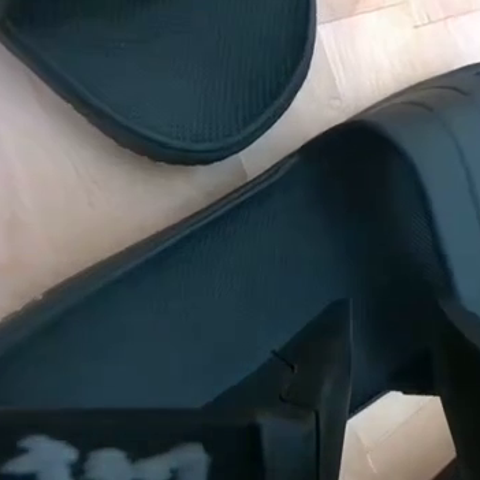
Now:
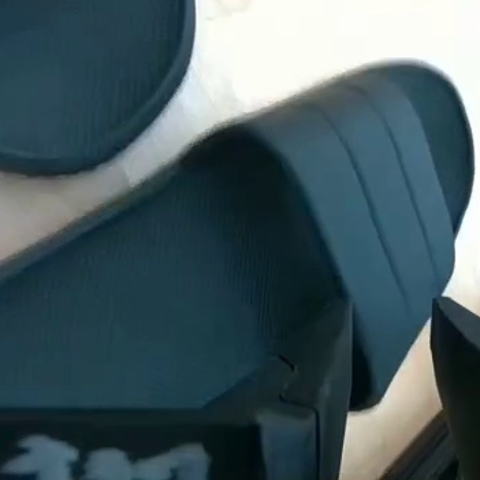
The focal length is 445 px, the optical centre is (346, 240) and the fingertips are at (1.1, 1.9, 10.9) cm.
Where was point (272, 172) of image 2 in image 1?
[390, 165]
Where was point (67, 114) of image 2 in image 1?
[208, 110]
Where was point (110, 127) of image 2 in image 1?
[241, 122]
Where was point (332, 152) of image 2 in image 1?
[445, 150]
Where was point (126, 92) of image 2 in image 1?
[255, 90]
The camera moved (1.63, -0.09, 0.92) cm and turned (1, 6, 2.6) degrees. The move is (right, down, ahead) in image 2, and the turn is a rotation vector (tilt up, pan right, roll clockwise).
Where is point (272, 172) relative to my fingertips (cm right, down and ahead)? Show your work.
In image 1: (390, 165)
Lens distortion: small
Corrected for the turn = (390, 165) rotated by (-1, -6, -2.6) degrees = (340, 172)
Parallax in x = 340 - 272 = 68 px
Pixels from centre = 340 - 346 = -6 px
Depth = (focal length * move right - pixels from centre * move ahead) / parallax = (445 * 1.63 - (-6) * 0.92) / 68 = (725.35 - (-5.52)) / 68 = 730.87 / 68 = 10.7 cm
Right of the camera = (x - centre x) * depth / focal length = (272 - 346) * 10.7 / 445 = -1.8 cm
Down from the camera = (y - centre y) * depth / focal length = (172 - 240) * 10.7 / 445 = -1.6 cm
From the fingertips = (right, down, depth) - fingertips = (-1.8, -1.6, 10.7) - (1.1, 1.9, 10.9) = (-2.9, -3.5, -0.2) cm
Between the fingers? no
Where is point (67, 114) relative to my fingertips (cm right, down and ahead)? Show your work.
In image 1: (208, 110)
Lens distortion: small
Corrected for the turn = (208, 110) rotated by (-1, -6, -2.6) degrees = (150, 121)
Parallax in x = 150 - 67 = 83 px
Pixels from centre = 150 - 346 = -196 px
Depth = (focal length * move right - pixels from centre * move ahead) / parallax = (445 * 1.63 - (-196) * 0.92) / 83 = (725.35 - (-180.32)) / 83 = 905.67 / 83 = 10.9 cm
Right of the camera = (x - centre x) * depth / focal length = (67 - 346) * 10.9 / 445 = -6.8 cm
Down from the camera = (y - centre y) * depth / focal length = (114 - 240) * 10.9 / 445 = -3.1 cm
From the fingertips = (right, down, depth) - fingertips = (-6.8, -3.1, 10.9) - (1.1, 1.9, 10.9) = (-7.9, -5.0, 0.0) cm
Between the fingers? no
